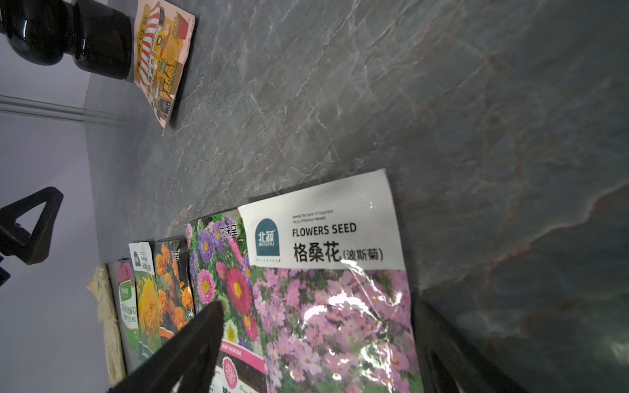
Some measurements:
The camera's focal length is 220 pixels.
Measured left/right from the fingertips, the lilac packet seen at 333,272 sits 0.9 centimeters to the right.
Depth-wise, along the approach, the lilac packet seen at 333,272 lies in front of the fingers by 2.6 centimeters.
